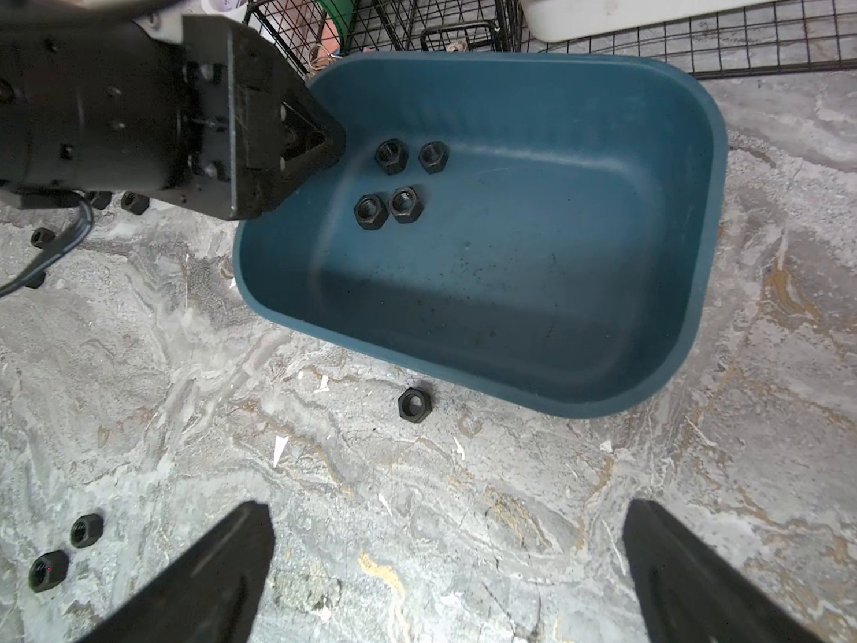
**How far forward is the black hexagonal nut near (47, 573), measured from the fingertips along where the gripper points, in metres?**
0.102m.

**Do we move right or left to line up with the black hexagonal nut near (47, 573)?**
Left.

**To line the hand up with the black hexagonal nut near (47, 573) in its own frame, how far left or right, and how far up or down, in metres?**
Left by 0.292m; down by 0.200m.

